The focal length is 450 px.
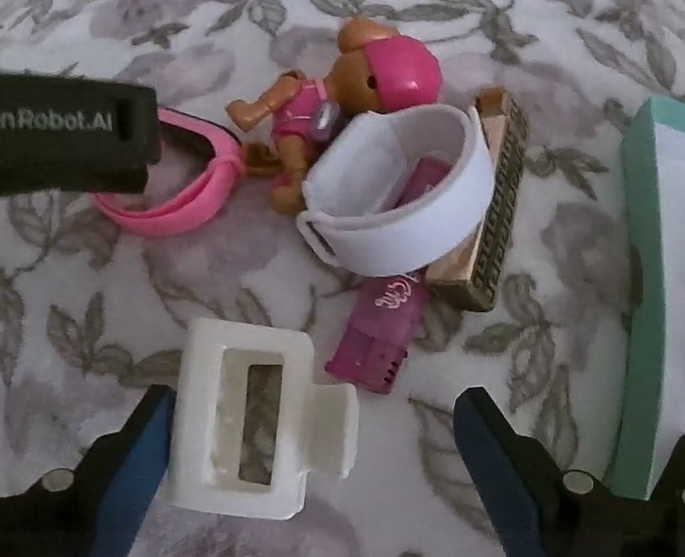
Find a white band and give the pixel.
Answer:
(400, 203)

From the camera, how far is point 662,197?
14.7 centimetres

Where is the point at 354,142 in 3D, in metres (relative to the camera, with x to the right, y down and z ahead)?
(0.004, -0.042, 0.132)

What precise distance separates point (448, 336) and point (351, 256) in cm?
4.3

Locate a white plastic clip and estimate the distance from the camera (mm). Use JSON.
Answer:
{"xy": [259, 417], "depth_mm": 133}

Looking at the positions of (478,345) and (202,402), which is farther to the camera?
(478,345)

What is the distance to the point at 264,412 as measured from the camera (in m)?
0.13

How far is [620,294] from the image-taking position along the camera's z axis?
138 mm

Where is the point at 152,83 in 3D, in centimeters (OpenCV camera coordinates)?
(-9.2, -9.6, 19.0)

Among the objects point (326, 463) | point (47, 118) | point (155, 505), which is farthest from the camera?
point (155, 505)

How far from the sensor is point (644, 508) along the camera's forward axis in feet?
0.20

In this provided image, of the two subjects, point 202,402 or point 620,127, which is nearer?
point 202,402

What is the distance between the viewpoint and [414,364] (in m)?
0.14

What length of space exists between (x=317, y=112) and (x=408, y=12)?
0.10 meters

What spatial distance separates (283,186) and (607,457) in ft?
0.46

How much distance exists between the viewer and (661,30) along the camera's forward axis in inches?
6.88

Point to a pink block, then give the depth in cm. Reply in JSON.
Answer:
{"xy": [378, 326], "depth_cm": 13.1}

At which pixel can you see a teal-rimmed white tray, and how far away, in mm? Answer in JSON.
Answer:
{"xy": [646, 225], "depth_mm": 125}

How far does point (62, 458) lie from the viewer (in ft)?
0.43

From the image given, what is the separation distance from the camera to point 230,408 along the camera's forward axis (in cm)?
11.7

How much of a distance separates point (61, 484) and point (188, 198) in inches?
4.20

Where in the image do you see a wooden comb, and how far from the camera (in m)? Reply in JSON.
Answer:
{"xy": [494, 225], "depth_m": 0.132}
